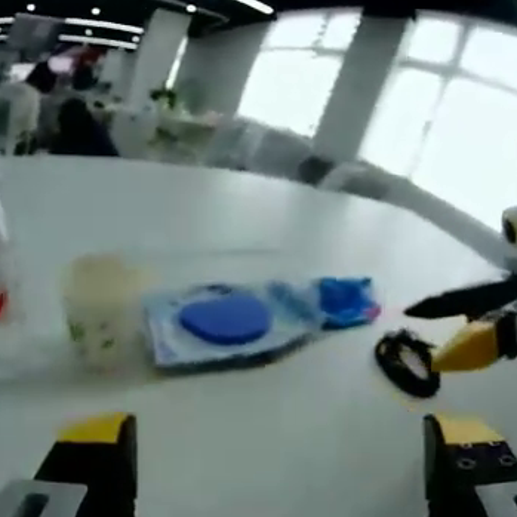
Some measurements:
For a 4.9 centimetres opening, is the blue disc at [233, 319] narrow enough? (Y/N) N
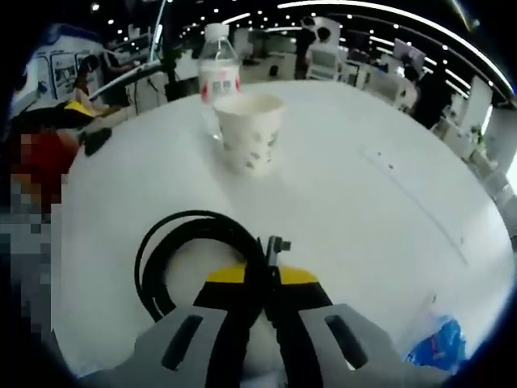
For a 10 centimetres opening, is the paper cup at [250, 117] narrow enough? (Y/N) Y
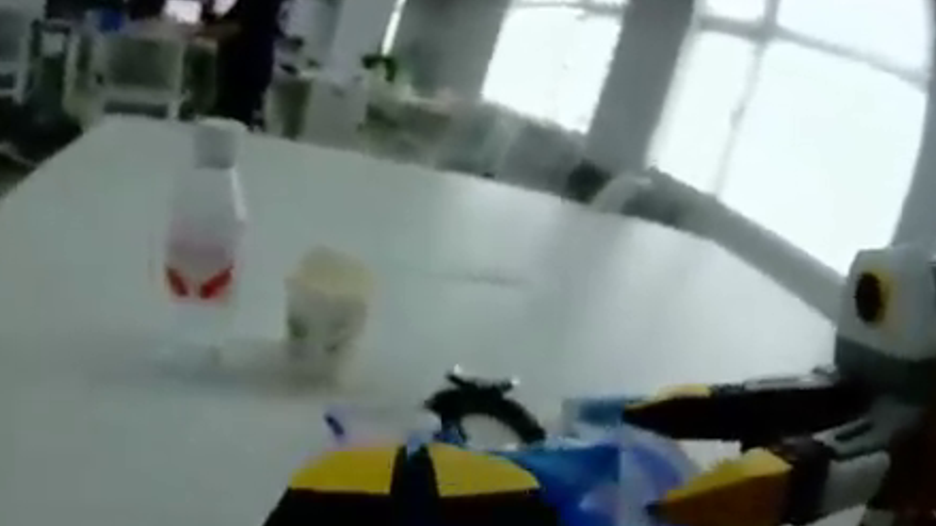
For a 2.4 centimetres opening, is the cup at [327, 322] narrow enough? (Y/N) N
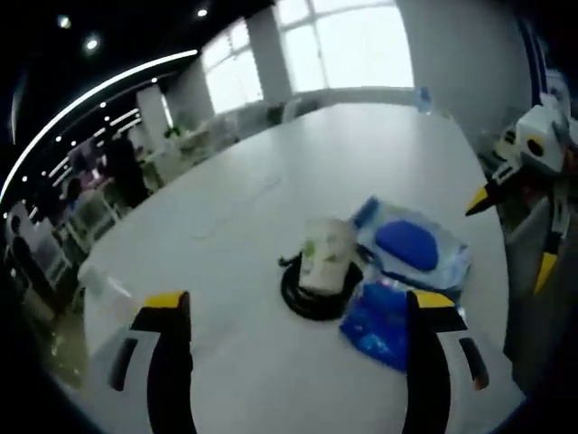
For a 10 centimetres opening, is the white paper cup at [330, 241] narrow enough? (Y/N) Y
